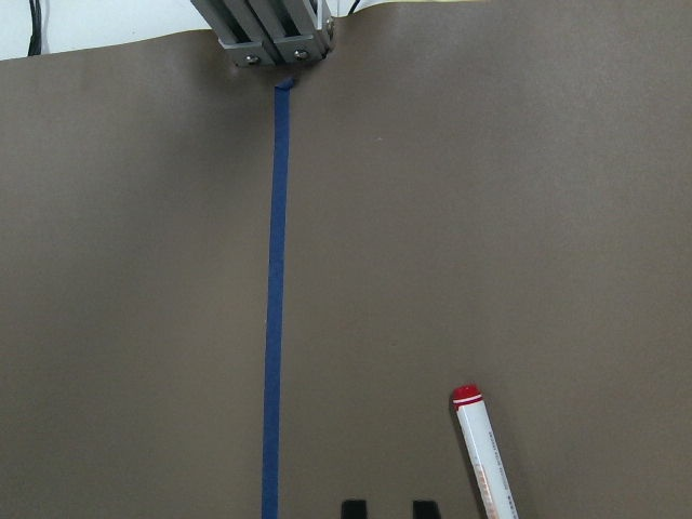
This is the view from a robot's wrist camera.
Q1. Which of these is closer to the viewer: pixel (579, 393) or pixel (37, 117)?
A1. pixel (579, 393)

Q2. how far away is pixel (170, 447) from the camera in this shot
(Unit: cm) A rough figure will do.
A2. about 31 centimetres

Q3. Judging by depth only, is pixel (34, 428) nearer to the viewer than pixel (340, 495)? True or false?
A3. false

